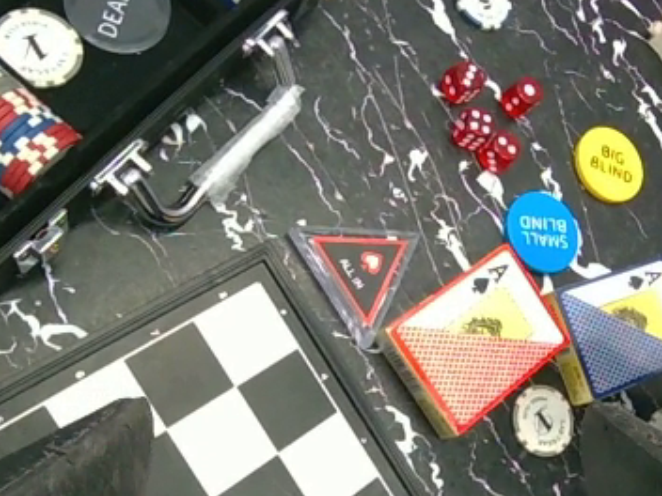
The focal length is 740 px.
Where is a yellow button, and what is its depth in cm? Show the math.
Position in the image: (610, 160)
Edges: (589, 128), (626, 202)
Apparent size = sqrt((626 - 589)**2 + (202 - 128)**2) = 83 px
Actual size ~ 5.3 cm
Depth = focal length * actual size / apparent size = 740 * 5.3 / 83 = 47.3 cm
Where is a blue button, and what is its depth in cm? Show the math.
Position in the image: (544, 224)
Edges: (523, 193), (562, 271)
Apparent size = sqrt((562 - 523)**2 + (271 - 193)**2) = 87 px
Actual size ~ 5.1 cm
Depth = focal length * actual size / apparent size = 740 * 5.1 / 87 = 43.4 cm
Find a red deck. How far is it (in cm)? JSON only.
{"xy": [474, 335], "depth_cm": 38.4}
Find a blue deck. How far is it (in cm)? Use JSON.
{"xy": [634, 324], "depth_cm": 42.8}
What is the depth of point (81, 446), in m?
0.12
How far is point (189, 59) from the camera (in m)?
0.33
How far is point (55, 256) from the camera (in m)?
0.33
